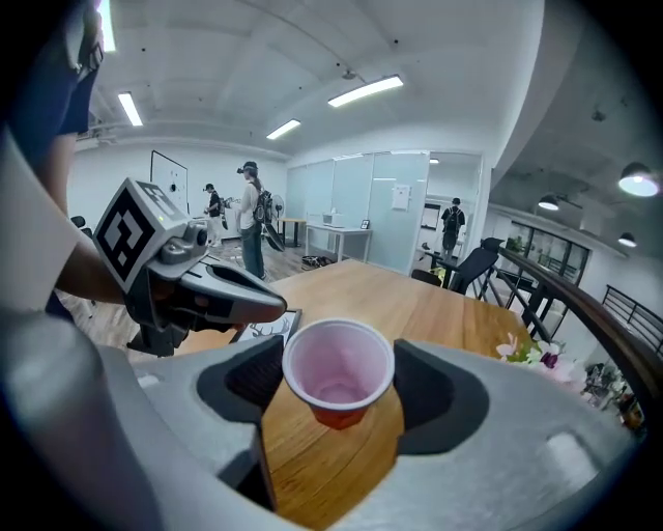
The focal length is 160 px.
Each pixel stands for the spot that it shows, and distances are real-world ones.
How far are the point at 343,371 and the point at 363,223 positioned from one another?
334.7cm

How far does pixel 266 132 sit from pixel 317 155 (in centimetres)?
195.0

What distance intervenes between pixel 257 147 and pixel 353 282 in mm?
5354

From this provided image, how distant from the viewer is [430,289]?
678 millimetres

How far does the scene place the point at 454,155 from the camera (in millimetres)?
1981

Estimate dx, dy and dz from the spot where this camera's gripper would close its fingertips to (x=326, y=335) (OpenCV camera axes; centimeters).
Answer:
(0.1, 0.1, 0.2)

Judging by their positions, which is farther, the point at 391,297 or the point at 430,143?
the point at 430,143

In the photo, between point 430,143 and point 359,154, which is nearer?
point 430,143

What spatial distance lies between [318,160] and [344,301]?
4408mm

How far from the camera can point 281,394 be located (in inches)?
9.10

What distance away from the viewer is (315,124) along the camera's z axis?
3.371m

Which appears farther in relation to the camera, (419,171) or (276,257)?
(276,257)

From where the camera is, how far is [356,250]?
349.3cm

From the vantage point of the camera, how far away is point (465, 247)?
242.2 cm

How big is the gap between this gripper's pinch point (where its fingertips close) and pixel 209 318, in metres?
0.104

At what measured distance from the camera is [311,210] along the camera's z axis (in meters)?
4.303

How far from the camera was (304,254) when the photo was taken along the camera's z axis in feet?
12.549

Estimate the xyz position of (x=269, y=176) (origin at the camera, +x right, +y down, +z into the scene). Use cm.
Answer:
(-218.7, -283.5, 463.8)

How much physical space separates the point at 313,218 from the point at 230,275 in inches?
125.17

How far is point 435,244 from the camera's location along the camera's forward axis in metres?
4.428

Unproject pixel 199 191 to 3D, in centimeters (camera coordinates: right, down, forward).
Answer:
(-382.3, -198.0, 336.5)

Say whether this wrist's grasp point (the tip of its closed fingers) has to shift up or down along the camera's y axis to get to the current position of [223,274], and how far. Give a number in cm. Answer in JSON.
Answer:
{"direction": "up", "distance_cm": 3.8}

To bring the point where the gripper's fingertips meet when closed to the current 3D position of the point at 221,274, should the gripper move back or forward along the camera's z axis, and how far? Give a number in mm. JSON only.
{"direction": "forward", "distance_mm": 50}

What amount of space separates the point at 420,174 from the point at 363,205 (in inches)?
51.45

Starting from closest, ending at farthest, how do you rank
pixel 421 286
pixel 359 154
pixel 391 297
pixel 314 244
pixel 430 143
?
pixel 391 297 < pixel 421 286 < pixel 430 143 < pixel 359 154 < pixel 314 244

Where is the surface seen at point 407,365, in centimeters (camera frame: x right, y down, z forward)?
(3.7, 5.3, 6.7)

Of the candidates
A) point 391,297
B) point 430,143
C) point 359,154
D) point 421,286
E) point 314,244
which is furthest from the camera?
point 314,244
